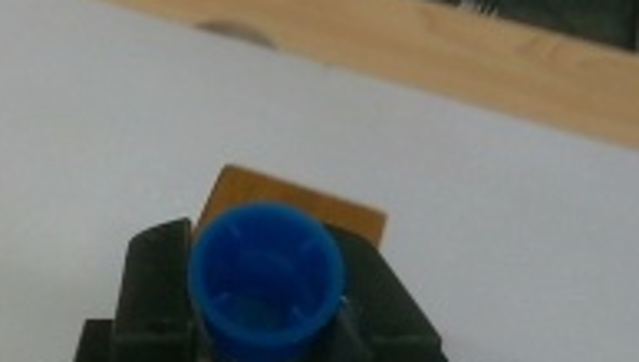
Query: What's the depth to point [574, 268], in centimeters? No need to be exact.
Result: About 27cm
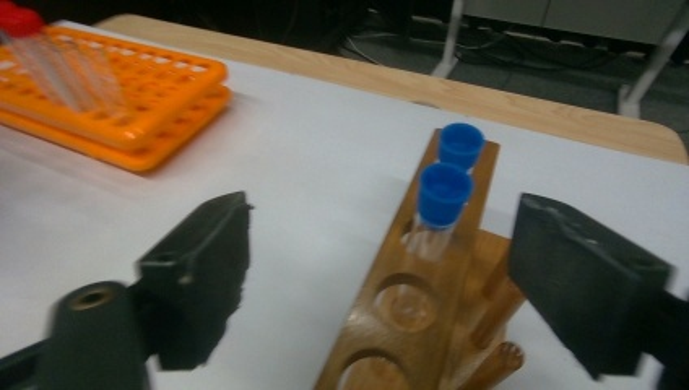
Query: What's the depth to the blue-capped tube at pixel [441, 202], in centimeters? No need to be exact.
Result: About 10cm
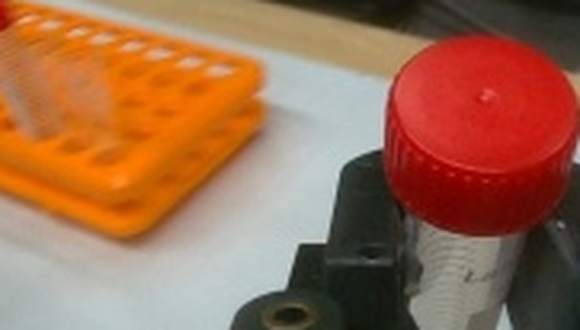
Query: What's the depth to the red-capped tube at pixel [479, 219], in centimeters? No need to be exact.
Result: About 8cm
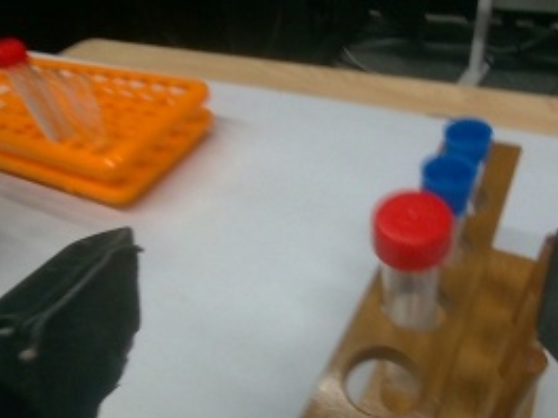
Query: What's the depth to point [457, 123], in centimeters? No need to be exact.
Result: About 16cm
